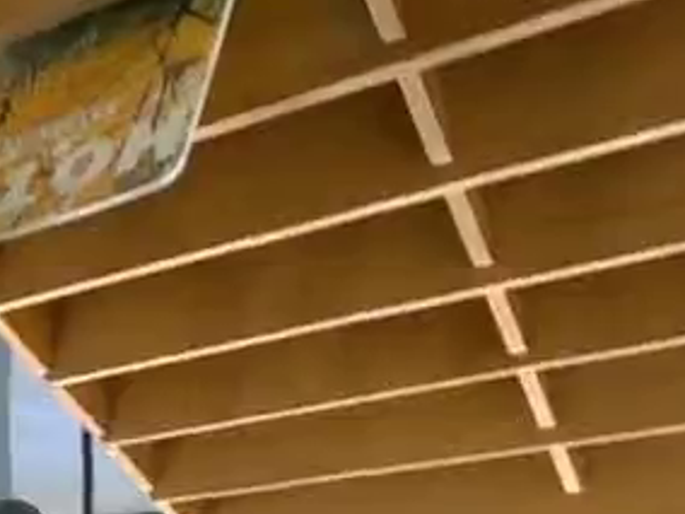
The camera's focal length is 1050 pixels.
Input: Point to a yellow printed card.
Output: (x=71, y=121)
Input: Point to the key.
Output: There isn't a key in this view.
